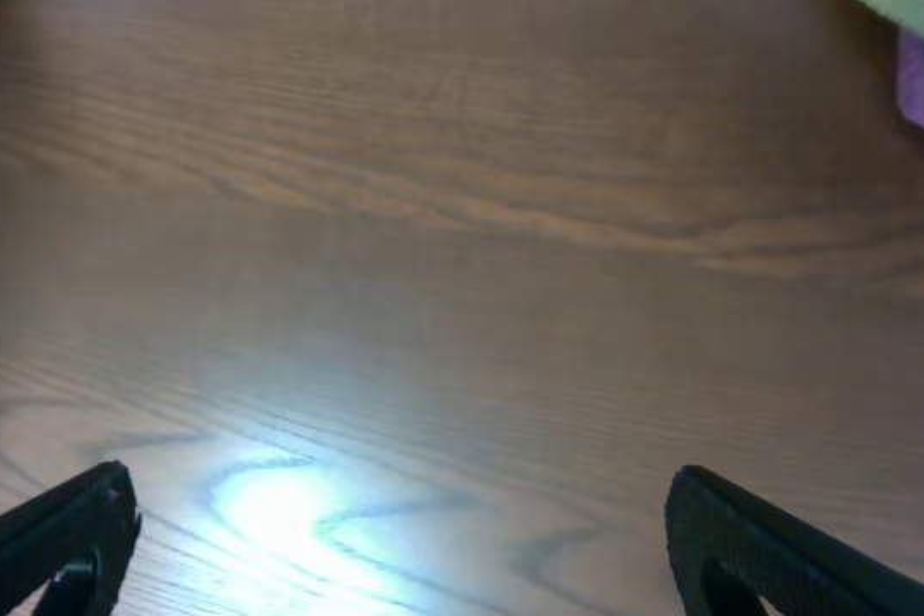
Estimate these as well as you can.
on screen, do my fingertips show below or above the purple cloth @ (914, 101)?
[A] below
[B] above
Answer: A
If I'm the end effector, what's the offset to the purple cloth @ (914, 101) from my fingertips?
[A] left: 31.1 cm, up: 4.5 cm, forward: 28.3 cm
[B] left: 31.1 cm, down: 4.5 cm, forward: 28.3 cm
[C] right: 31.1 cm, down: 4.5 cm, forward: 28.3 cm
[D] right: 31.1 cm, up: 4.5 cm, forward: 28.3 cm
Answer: D
